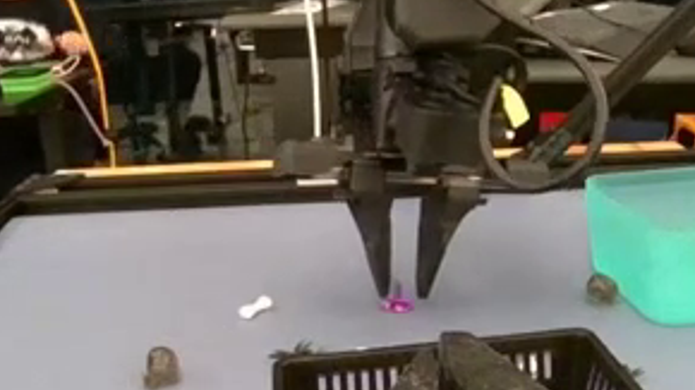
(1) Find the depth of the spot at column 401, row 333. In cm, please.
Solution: 47.7
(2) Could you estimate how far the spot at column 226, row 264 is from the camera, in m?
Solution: 0.601
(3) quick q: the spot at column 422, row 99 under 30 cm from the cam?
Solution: no
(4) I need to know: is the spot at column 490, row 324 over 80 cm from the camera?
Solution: no
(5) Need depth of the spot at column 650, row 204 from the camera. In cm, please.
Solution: 59.8
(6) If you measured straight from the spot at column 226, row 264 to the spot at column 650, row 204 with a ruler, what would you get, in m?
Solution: 0.331
